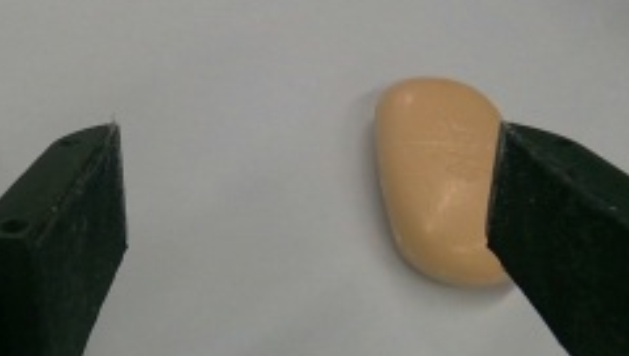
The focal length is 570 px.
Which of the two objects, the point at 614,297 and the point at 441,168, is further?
the point at 441,168

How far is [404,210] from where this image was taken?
208 millimetres

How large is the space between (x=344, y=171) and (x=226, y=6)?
0.110m

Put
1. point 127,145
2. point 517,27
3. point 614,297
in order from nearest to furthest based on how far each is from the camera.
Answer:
point 614,297 < point 127,145 < point 517,27

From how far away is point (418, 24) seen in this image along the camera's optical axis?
299mm

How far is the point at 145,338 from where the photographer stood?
0.184 metres

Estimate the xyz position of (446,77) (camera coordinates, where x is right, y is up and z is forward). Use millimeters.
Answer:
(63, 49, 281)

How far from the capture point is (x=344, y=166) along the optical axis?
9.40 inches

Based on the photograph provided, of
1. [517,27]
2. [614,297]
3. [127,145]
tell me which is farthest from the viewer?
[517,27]

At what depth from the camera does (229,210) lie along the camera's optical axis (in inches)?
8.52

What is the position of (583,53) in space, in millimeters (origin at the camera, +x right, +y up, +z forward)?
(139, 66, 310)

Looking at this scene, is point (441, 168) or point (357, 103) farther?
point (357, 103)

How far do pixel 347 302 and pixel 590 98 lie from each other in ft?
0.558

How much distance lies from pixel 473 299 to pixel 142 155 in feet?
0.444

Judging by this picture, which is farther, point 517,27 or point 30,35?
point 517,27

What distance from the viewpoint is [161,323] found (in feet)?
0.617

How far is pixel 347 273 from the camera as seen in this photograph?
0.212 meters

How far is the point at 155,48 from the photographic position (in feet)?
0.837

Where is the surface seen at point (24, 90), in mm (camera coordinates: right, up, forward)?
(-124, 37, 227)

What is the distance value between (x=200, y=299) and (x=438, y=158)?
0.331 ft

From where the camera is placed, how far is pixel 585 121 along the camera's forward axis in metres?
0.280

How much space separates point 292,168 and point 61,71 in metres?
0.111

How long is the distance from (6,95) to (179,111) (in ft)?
0.242
